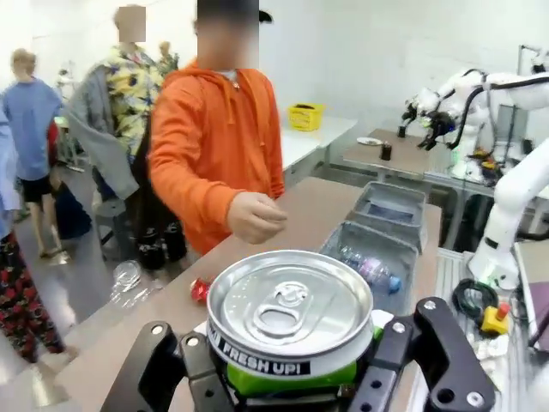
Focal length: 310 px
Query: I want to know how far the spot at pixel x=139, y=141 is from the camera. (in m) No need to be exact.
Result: 1.3m
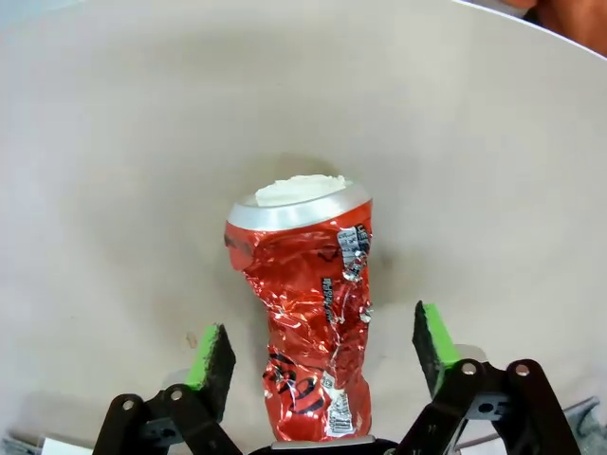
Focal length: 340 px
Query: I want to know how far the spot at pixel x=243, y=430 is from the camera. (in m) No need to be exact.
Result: 0.2m
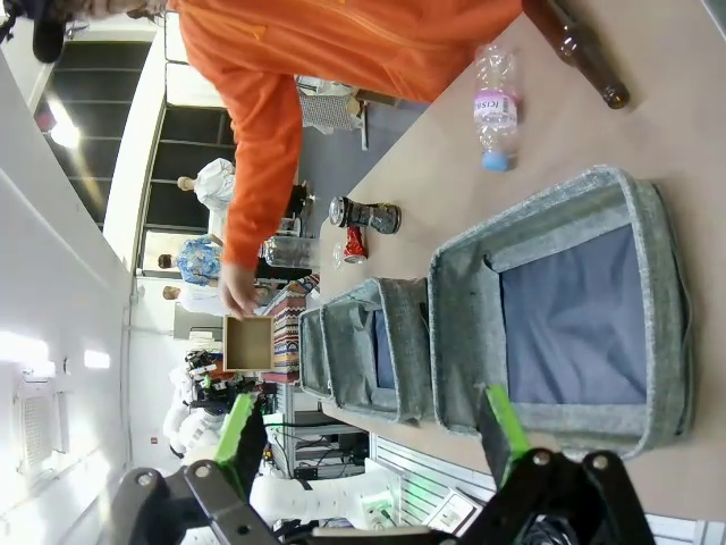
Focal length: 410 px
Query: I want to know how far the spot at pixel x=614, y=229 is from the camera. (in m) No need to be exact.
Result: 0.3m
